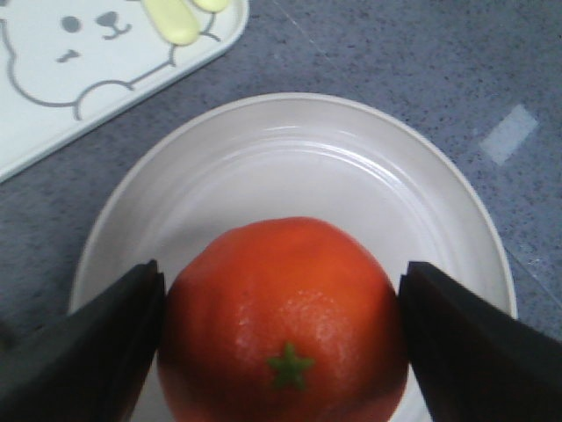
Q1. At what distance from the camera does the spot at (29,65) appear? Measure in millimeters. A rough figure will do.
A1. 218 mm

Q2. Please tell me the depth of the spot at (264,167) as seen from the camera. Measure in millimeters. A rough figure will do.
A2. 228 mm

Q3. Please verify whether the lens is less than 40 mm from the spot at (127,372). Return a boolean.
A3. false

Q4. Find the distance between the spot at (369,156) and the camera. Measure in millimeters. A rough figure will do.
A4. 237 mm

Q5. How much distance separates the camera from the spot at (333,236)? Measure in millimeters. A rough figure will do.
A5. 112 mm

Q6. What's the depth of the spot at (430,128) in this frame? Measure in millimeters. A rough figure will do.
A6. 263 mm

